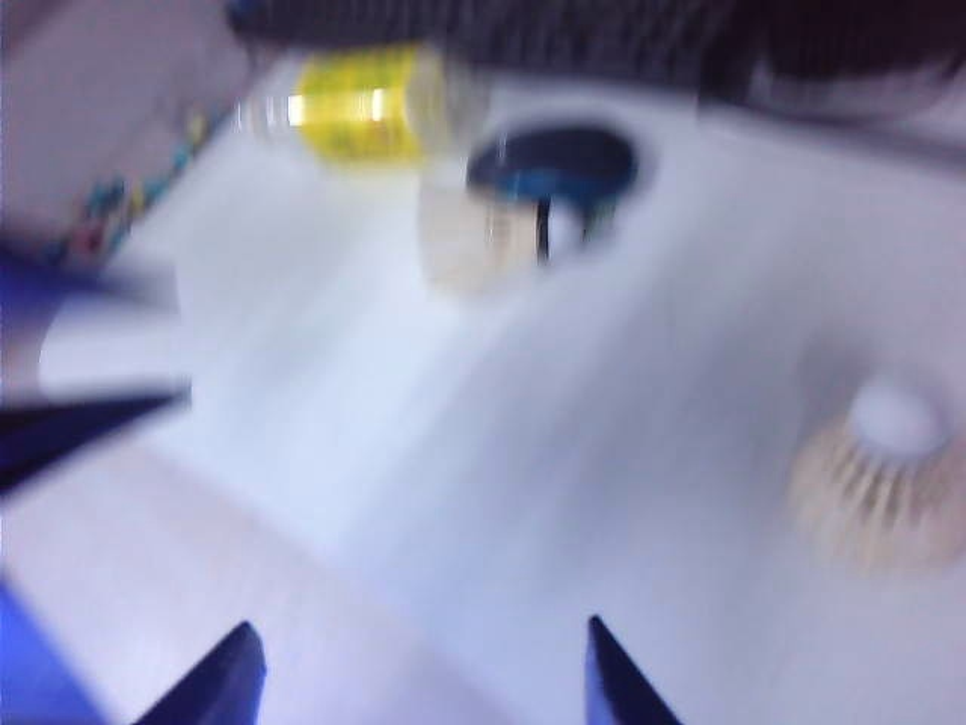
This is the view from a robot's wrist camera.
Question: If x increases rightward in the image, is the image x of the shuttlecock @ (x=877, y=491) minus the image x of the blue mouse positive or negative?
Answer: positive

Question: Once the picture is rotated 180 degrees, which would have the larger top-origin y pixel value, the shuttlecock or the blue mouse?
Answer: the blue mouse

Question: If a robot misplaced the shuttlecock onto the blue mouse's location, which direction in the image fixes it, right or left?
Answer: right

Question: If each object's y is its pixel distance from the top edge of the image, which is nearer zero, the shuttlecock or the blue mouse?
Answer: the blue mouse

Question: With only the camera's flash as light, would the shuttlecock receive more flash light than the blue mouse?
Answer: yes

